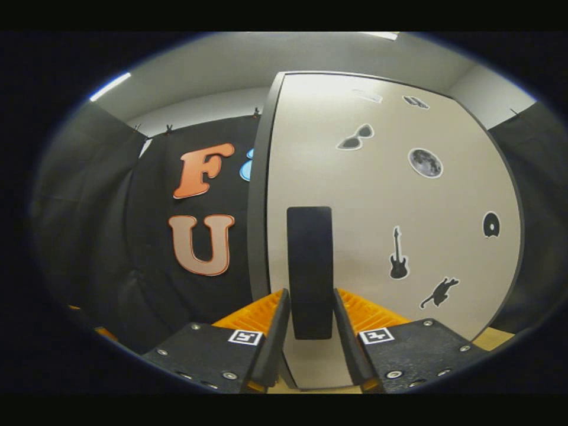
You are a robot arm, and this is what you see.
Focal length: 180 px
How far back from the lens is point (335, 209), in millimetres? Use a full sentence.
Measured from the camera, point (335, 209) is 174 mm away.

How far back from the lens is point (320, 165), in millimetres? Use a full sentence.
Measured from the camera, point (320, 165) is 186 mm away.

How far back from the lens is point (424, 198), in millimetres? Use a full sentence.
Measured from the camera, point (424, 198) is 163 mm away.

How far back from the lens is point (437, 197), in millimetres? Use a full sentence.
Measured from the camera, point (437, 197) is 160 mm away.

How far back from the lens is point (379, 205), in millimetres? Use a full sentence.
Measured from the camera, point (379, 205) is 169 mm away.

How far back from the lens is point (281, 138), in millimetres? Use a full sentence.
Measured from the camera, point (281, 138) is 199 mm away.

